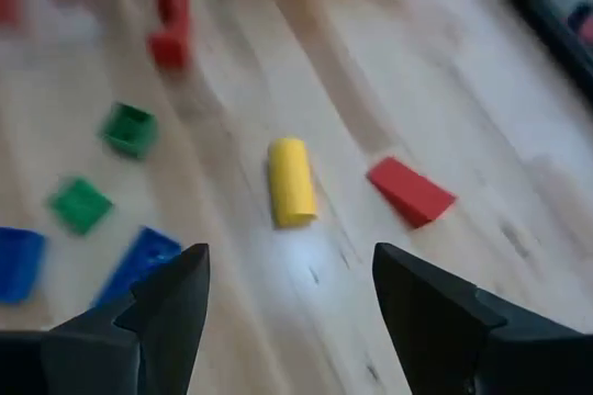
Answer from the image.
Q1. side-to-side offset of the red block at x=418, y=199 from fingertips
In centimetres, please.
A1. right 11 centimetres

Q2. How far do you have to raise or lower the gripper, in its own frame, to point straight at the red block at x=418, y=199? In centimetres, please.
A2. down 4 centimetres

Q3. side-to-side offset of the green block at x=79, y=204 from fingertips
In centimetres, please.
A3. left 14 centimetres

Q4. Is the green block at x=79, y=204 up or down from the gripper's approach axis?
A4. down

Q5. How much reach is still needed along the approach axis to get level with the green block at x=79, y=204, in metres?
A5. approximately 0.14 metres

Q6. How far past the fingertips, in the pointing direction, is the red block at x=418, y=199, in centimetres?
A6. approximately 16 centimetres

